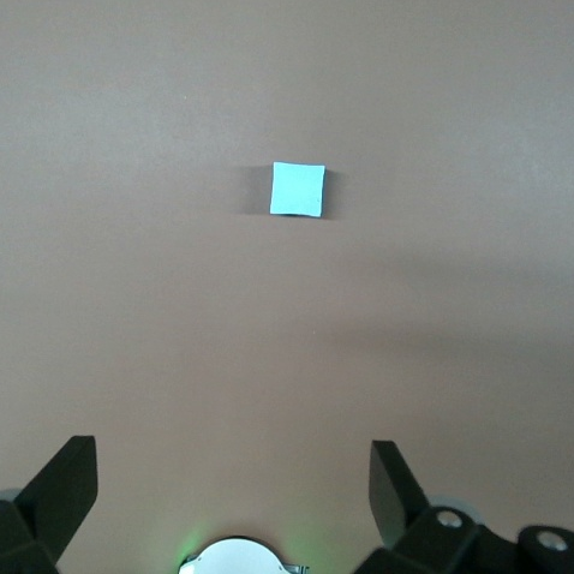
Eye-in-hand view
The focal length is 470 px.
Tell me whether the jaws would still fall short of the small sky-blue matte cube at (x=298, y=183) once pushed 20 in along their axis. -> no
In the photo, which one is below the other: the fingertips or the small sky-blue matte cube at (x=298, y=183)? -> the fingertips
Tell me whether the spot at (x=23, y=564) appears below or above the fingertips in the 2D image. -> below
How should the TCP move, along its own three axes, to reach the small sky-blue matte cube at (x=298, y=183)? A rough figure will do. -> right: 2 in, then up: 6 in, then forward: 15 in
